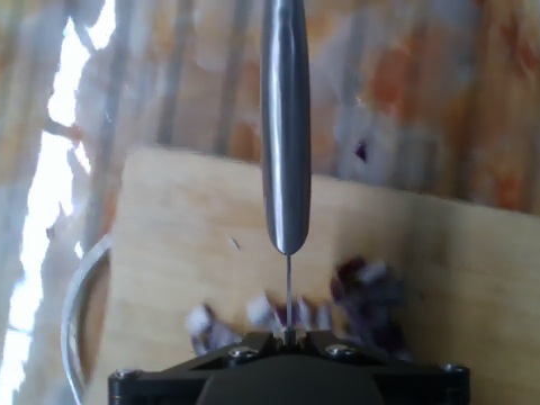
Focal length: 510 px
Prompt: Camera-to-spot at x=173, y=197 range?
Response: about 325 millimetres

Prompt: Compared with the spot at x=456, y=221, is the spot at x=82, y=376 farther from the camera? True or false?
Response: true

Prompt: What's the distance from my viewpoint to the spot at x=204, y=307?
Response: about 318 millimetres

